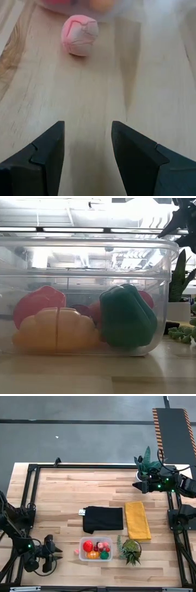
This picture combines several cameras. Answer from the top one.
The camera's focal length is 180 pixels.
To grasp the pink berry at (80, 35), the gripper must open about 2.7 cm.
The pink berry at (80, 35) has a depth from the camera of 13.4 cm.
